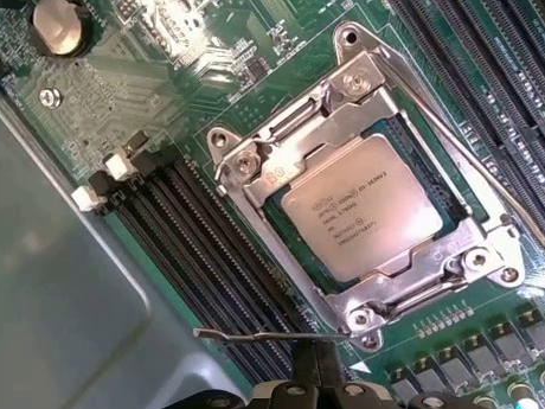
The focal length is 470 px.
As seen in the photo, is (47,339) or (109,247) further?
(109,247)

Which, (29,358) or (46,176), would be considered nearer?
(29,358)

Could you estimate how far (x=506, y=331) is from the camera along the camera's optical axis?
0.519 feet

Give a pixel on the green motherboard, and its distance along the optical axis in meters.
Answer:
(194, 30), 0.159 meters

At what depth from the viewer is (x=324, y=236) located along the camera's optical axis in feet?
0.530

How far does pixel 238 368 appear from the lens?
19.6cm

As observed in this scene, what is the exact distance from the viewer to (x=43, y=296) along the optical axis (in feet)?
0.510

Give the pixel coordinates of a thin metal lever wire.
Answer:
(255, 337)

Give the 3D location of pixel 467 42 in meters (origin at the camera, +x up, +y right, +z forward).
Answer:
(0.047, 0.057, 0.136)

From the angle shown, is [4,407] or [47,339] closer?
[4,407]

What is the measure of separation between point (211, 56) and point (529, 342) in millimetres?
149

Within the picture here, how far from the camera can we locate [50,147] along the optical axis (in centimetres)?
19.0

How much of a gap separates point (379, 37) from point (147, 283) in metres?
0.130

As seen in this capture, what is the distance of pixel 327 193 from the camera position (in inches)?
6.17

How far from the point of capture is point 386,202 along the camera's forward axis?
0.499 feet

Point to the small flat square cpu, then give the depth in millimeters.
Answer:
[366,211], 155 millimeters

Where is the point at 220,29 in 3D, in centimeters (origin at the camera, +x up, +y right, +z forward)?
(5.9, -1.7, 15.7)

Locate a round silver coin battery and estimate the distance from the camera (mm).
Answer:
[59, 25], 166 mm

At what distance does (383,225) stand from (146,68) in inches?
3.95

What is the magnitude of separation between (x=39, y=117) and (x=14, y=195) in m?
0.036

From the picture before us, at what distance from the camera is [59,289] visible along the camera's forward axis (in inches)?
6.39
